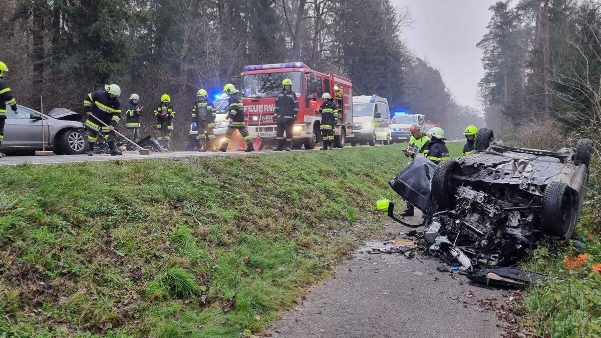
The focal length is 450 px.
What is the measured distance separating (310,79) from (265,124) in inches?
87.4

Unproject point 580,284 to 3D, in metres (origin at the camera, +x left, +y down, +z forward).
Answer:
(-2.88, 1.19, 4.64)

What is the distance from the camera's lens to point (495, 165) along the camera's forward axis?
6973 millimetres

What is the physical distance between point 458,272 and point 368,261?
122cm

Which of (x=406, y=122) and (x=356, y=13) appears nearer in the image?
(x=406, y=122)

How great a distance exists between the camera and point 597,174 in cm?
834

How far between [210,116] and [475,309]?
1118 centimetres

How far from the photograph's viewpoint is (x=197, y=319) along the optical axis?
12.9 ft

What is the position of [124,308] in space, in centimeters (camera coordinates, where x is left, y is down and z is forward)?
(143, 114, 367)

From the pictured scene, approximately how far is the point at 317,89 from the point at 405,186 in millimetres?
8396

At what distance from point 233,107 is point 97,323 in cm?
876

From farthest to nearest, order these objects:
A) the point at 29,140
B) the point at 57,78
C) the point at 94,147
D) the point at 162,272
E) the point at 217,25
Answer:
the point at 217,25
the point at 57,78
the point at 94,147
the point at 29,140
the point at 162,272

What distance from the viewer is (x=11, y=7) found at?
15.6 metres

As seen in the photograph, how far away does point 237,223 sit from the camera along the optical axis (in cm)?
617

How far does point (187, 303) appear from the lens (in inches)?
162

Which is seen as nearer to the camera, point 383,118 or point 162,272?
point 162,272

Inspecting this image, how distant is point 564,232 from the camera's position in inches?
240

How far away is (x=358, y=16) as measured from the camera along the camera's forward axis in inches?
1383

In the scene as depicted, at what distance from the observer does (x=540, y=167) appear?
6957 millimetres

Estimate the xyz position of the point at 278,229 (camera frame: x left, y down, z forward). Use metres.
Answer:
(0.33, 0.90, 6.70)

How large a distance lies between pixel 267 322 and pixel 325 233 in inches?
138

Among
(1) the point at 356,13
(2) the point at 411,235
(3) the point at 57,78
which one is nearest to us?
(2) the point at 411,235

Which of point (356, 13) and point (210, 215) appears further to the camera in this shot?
point (356, 13)
